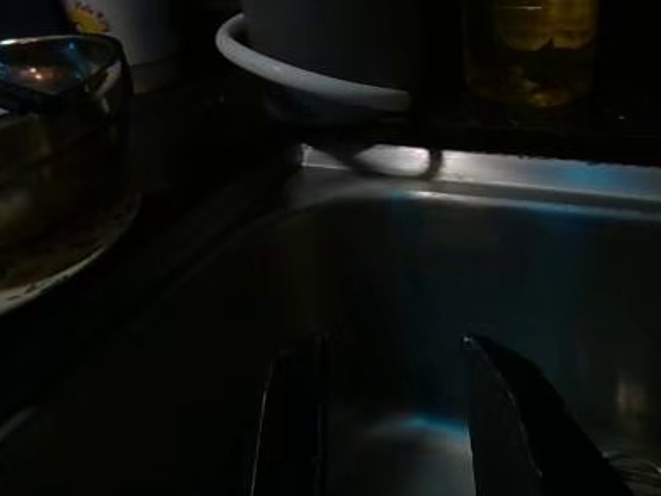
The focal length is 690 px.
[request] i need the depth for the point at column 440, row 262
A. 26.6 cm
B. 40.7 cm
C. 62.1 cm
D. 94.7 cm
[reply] B
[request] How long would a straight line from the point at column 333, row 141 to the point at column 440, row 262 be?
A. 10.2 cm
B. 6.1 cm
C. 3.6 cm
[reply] A
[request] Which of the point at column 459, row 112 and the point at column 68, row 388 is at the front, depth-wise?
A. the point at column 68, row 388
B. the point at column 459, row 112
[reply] A
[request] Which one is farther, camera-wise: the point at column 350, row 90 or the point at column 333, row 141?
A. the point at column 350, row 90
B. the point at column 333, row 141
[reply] B
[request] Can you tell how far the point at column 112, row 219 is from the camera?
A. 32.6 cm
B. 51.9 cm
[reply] A
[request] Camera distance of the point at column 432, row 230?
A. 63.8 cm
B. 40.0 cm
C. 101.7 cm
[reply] B
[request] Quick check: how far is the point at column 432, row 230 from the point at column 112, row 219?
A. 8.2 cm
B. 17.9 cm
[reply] B
